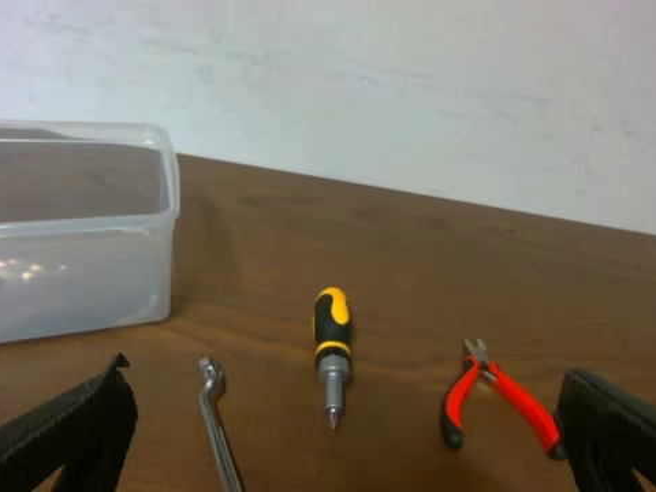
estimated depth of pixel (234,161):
0.62 m
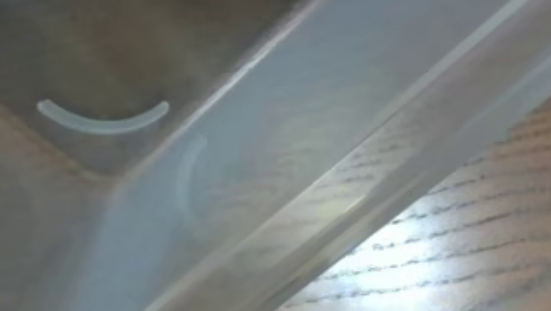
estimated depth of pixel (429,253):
0.19 m
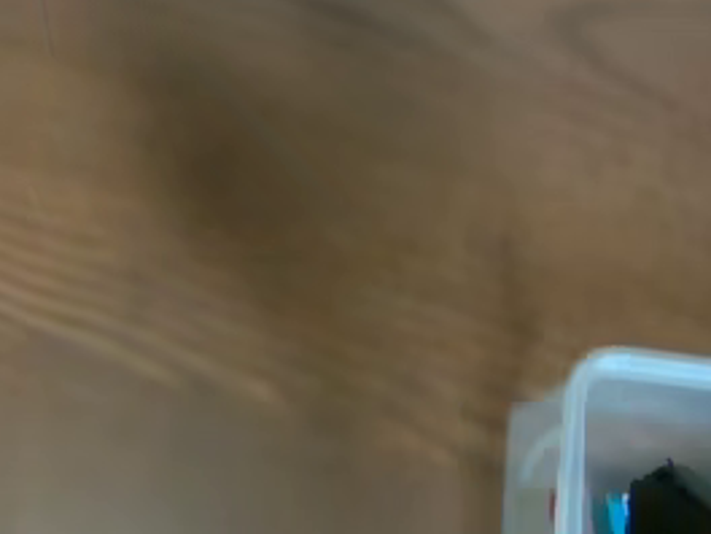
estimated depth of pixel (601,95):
0.51 m
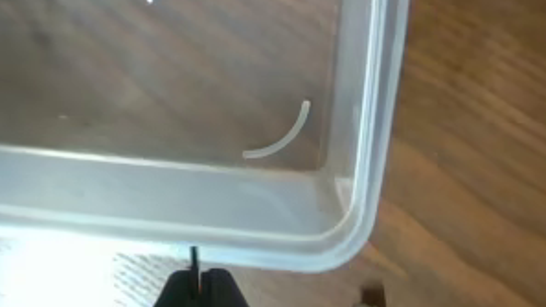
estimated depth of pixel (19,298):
0.29 m
